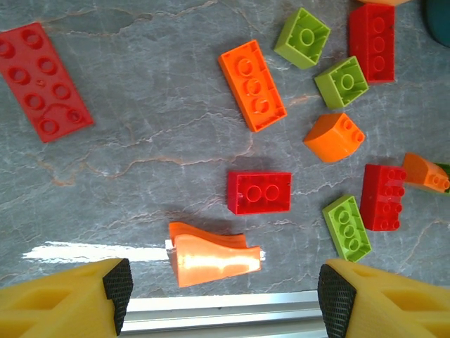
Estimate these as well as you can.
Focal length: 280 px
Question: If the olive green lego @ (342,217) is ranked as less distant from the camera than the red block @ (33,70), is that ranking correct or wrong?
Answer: wrong

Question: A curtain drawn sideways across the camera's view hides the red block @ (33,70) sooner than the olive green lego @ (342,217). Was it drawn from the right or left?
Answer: left

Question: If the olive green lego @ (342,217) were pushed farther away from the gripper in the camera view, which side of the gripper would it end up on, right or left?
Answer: right

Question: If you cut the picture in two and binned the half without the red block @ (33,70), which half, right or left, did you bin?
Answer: right

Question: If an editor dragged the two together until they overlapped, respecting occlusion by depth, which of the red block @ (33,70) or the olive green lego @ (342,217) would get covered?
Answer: the olive green lego

